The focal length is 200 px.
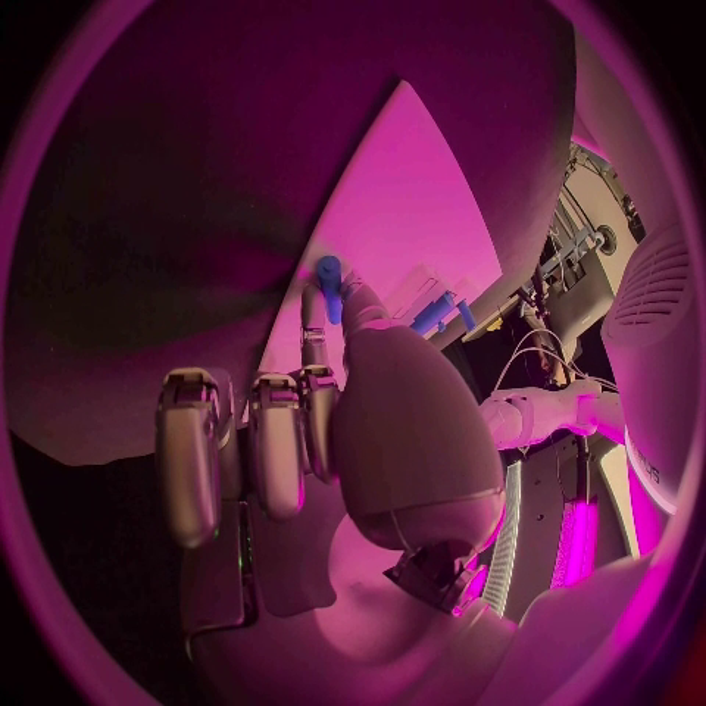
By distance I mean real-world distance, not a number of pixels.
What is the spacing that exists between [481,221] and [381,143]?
5.32 inches

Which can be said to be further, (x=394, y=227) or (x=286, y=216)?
(x=394, y=227)

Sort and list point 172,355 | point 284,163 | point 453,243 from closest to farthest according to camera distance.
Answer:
1. point 284,163
2. point 172,355
3. point 453,243

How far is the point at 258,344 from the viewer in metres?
0.16

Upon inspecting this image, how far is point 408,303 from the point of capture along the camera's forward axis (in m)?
0.19

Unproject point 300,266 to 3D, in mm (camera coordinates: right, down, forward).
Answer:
(-28, -40, 110)

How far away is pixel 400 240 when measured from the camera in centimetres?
12.8

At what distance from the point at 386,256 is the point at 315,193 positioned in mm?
70

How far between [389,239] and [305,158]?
73mm

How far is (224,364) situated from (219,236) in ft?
0.36

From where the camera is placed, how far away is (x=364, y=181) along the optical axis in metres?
0.08

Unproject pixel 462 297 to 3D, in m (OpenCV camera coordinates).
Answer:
(0.180, -0.069, 0.276)

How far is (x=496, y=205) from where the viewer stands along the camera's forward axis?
0.13m

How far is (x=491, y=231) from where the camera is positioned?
0.548 ft

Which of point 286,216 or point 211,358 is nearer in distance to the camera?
point 286,216

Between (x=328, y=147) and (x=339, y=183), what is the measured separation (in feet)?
0.05

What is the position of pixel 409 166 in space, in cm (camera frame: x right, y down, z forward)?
(3.2, -7.7, 8.2)

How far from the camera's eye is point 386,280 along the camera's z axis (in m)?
0.16

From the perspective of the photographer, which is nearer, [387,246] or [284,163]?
[284,163]

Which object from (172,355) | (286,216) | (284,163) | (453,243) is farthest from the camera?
(453,243)

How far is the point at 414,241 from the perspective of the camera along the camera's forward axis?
0.443 feet

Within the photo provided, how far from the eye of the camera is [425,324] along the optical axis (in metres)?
0.21
